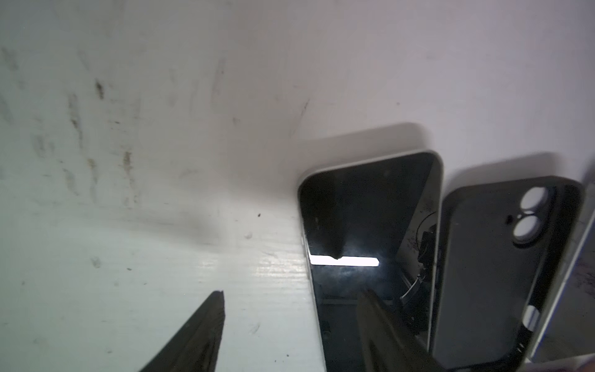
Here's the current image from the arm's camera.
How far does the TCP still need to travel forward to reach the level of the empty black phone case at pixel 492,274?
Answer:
3.0 cm
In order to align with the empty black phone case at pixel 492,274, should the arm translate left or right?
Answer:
right
